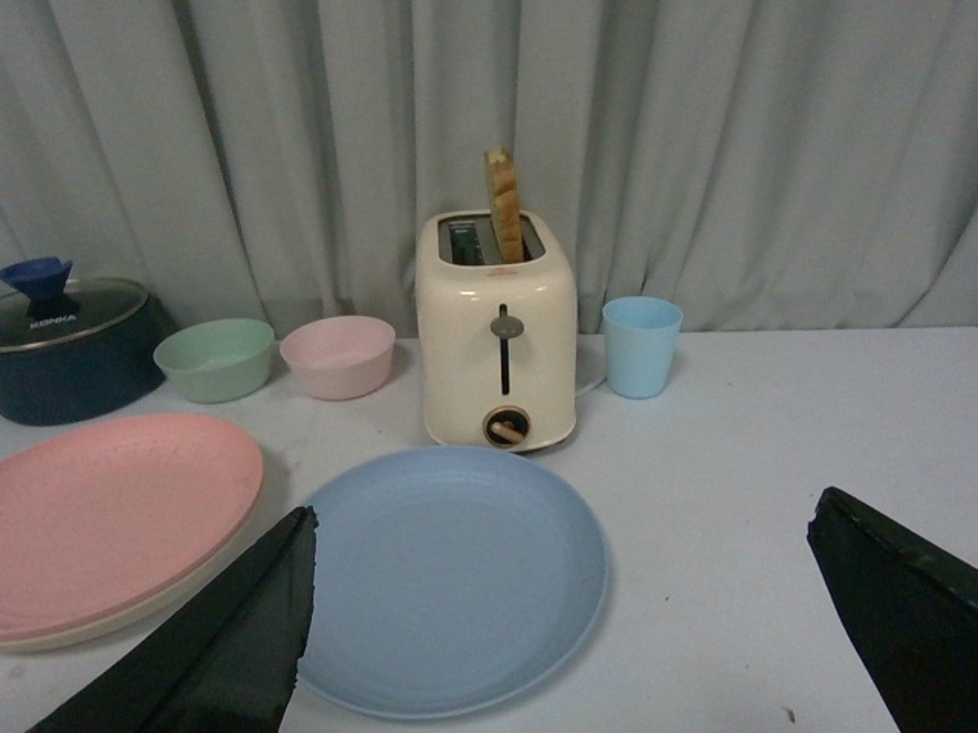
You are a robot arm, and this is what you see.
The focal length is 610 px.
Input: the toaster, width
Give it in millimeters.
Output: 126 mm
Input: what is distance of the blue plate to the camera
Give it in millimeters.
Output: 415 mm
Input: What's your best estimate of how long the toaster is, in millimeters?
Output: 184 mm
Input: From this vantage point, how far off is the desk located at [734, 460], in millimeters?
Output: 523 mm
